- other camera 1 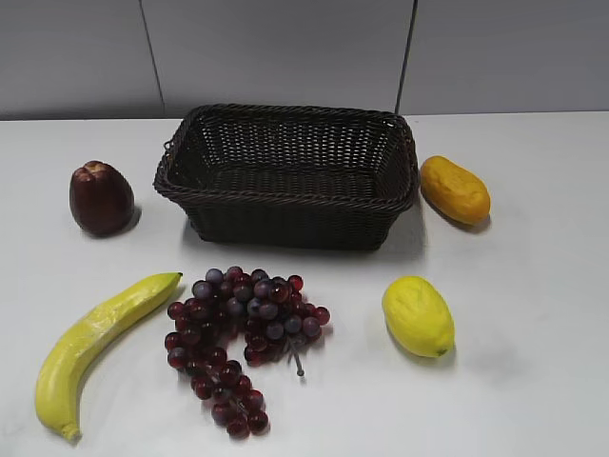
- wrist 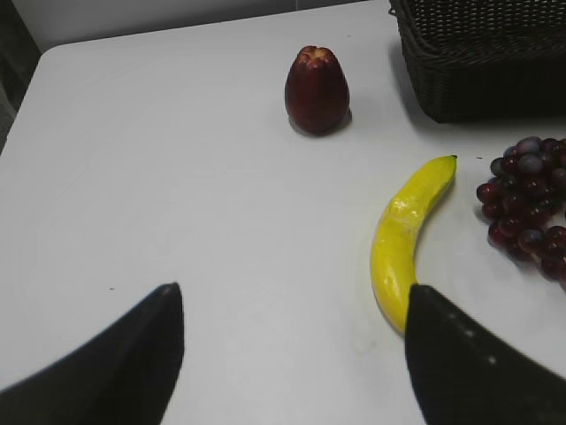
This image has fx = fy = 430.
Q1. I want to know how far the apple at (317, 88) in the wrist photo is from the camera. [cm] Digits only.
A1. 43.3

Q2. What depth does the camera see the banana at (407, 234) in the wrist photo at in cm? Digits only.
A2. 35.2

